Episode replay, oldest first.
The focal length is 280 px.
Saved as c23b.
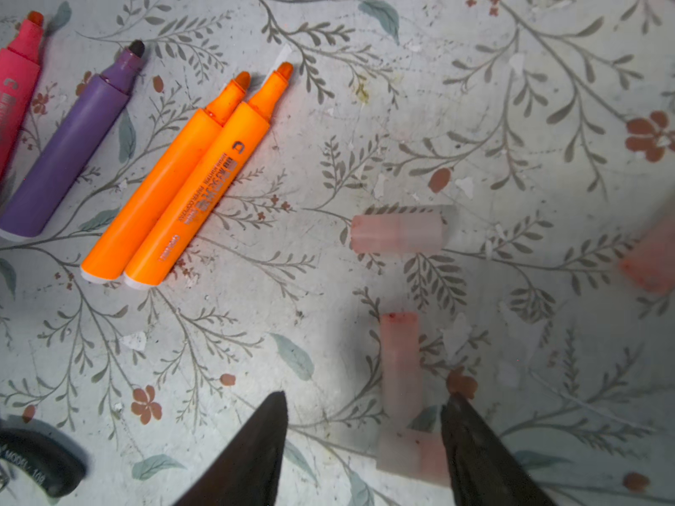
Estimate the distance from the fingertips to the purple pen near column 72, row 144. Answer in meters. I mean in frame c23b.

0.192

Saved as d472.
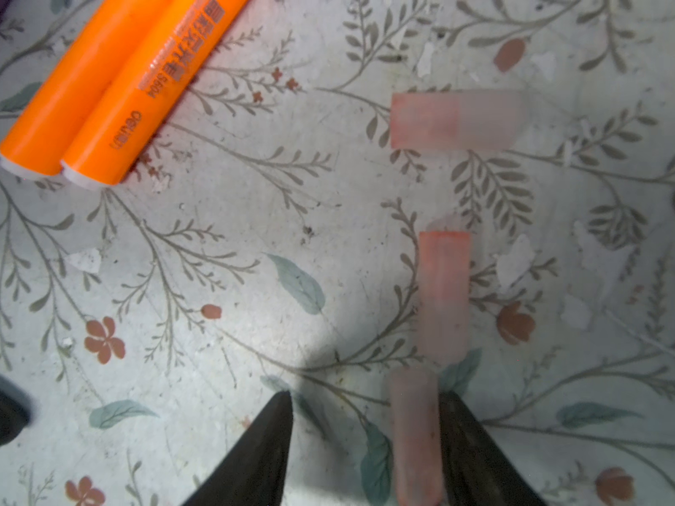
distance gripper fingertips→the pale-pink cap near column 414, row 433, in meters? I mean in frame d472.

0.019

